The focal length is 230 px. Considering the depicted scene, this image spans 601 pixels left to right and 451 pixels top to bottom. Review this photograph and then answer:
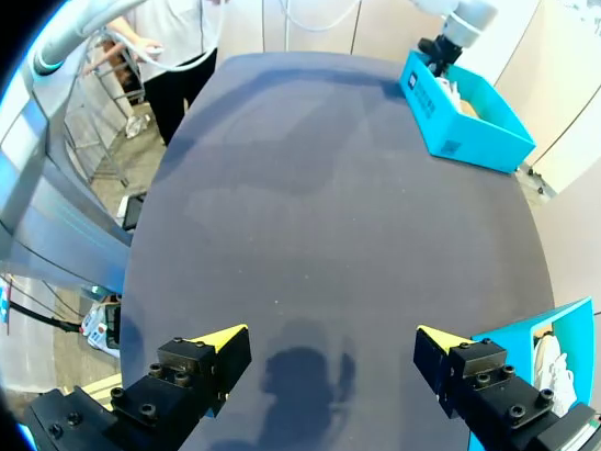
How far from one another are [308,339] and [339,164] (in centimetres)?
32.9

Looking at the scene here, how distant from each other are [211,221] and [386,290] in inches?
12.72

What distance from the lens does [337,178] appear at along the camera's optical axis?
432 millimetres

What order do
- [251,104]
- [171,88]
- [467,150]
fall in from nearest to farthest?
[467,150], [251,104], [171,88]

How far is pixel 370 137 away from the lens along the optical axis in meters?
0.487

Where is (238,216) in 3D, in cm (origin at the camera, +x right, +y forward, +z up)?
(-11.0, 40.0, 1.7)

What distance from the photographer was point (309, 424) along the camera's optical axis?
244 mm

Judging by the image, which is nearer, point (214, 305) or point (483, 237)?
point (214, 305)

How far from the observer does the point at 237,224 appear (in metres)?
0.393

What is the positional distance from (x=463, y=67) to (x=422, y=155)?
1.524ft

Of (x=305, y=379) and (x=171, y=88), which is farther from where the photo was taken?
(x=171, y=88)

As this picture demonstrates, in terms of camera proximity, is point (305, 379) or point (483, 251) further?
point (483, 251)

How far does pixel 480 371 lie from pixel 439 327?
31.5cm

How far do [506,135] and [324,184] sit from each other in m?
0.451

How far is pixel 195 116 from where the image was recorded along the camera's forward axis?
1.799ft

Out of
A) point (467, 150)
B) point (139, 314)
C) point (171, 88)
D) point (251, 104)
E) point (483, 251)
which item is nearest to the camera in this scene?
point (139, 314)

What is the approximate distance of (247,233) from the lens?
385 millimetres

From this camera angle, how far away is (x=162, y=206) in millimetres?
418

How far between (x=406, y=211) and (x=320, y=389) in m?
0.339

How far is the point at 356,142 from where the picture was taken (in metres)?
0.479

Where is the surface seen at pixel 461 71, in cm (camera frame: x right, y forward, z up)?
(51.4, 51.5, 55.1)

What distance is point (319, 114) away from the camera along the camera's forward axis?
0.526 m

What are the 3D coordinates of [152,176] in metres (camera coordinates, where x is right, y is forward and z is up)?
(-1.134, 1.478, 0.393)
